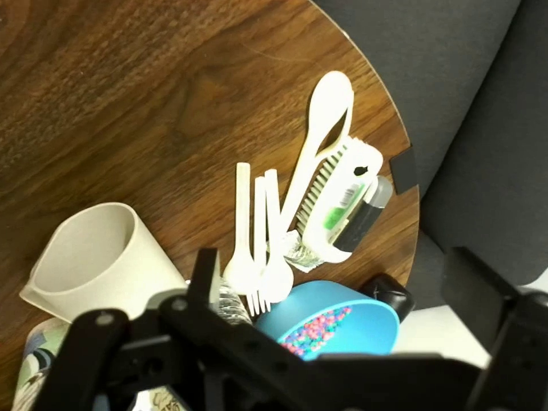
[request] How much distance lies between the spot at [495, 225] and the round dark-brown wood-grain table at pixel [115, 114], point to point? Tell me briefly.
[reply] Looks like 136.6 centimeters.
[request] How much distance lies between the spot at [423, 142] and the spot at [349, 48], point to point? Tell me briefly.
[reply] Looks like 118.6 centimeters.
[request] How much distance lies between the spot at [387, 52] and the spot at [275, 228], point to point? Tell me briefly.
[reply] Looks like 97.6 centimeters.
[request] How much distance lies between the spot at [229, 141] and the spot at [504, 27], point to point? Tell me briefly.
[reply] Looks like 127.1 centimeters.
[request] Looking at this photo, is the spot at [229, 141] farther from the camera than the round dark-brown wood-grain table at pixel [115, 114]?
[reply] yes
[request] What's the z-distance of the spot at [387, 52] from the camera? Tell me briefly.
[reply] Somewhere near 118.0 centimeters.
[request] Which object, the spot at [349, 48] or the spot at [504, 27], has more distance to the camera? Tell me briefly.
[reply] The farther one is the spot at [504, 27].
